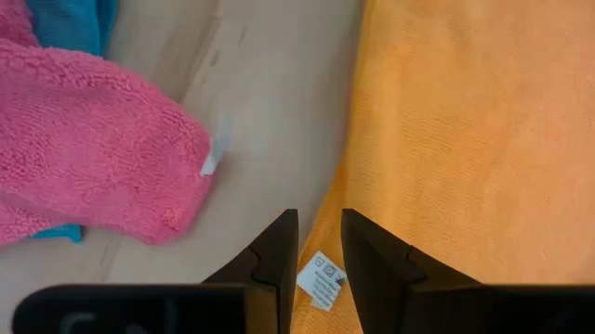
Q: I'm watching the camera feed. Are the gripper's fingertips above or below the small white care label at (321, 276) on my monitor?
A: The gripper's fingertips appear above the small white care label at (321, 276) in the image.
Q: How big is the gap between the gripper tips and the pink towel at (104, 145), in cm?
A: Looks like 11.2 centimeters.
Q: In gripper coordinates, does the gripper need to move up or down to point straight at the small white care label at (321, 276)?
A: In the gripper's own frame, pointing straight at the small white care label at (321, 276) requires the gripper to move down.
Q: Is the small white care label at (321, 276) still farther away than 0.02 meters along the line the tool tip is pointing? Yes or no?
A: Yes
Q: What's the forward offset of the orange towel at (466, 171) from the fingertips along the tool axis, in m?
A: 0.072 meters or so.
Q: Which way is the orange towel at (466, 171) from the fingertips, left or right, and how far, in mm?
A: Roughly 90 millimeters right for the orange towel at (466, 171).
